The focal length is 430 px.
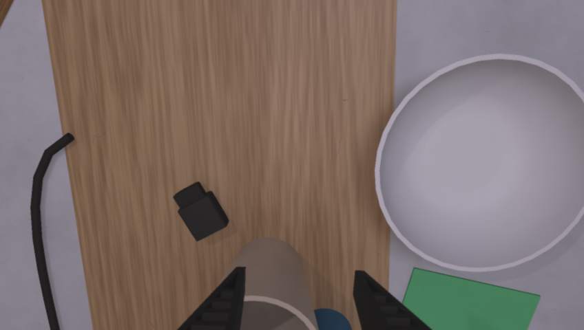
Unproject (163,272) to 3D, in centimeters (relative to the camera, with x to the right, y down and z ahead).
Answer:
(-10.1, 8.5, 33.8)

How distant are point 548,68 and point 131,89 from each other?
0.883 ft

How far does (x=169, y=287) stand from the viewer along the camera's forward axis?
341 mm

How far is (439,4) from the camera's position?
0.288m

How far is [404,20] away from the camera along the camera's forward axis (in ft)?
0.953

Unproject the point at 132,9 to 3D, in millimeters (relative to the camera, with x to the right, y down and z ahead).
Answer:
(-108, -106, 291)

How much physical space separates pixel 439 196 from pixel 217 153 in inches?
6.49

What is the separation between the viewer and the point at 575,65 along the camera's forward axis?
11.63 inches

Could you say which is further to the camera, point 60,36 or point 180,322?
point 180,322

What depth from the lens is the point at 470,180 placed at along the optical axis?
311 mm

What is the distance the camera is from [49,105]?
1.013 feet

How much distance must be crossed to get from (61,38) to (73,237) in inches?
5.87

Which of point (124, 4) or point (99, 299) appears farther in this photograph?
point (99, 299)

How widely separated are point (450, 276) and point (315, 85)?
0.180 meters

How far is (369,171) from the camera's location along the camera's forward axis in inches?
12.42

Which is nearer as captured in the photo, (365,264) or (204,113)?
(204,113)

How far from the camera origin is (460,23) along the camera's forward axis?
0.952 feet
